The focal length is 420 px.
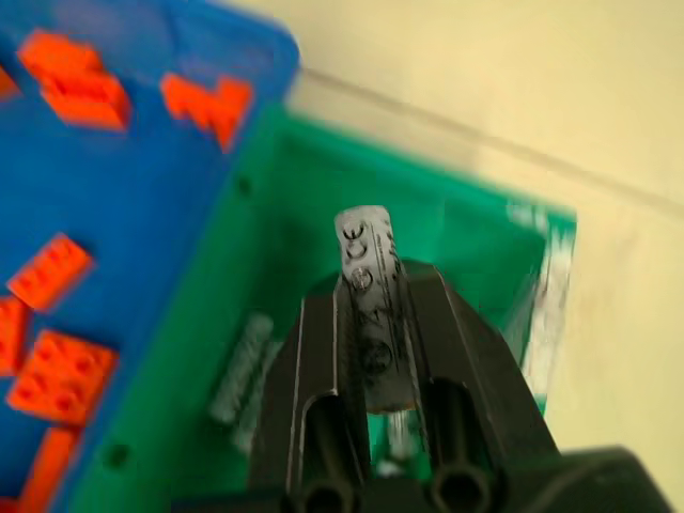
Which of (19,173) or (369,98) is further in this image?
(369,98)

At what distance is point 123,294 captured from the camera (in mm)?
190

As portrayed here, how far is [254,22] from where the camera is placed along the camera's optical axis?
0.182 meters

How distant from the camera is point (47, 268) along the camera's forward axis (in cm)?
18.2

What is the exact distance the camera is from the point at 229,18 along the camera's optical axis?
0.181 metres

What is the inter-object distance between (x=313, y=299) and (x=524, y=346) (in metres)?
0.097

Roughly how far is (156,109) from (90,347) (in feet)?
0.405

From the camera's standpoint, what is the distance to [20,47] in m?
0.206

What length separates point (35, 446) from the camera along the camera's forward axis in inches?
6.56

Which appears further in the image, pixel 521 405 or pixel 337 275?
pixel 337 275

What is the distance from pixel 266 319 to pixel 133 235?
0.247 ft

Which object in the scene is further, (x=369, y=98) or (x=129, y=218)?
(x=369, y=98)

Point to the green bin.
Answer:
(267, 245)

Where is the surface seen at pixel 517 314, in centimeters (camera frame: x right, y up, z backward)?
(6.8, -2.2, -15.8)

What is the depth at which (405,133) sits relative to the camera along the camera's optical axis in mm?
251

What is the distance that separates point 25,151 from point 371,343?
20.0 centimetres

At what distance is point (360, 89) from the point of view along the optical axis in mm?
252

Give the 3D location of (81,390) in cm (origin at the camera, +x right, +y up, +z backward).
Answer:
(-10.4, -5.5, -17.0)
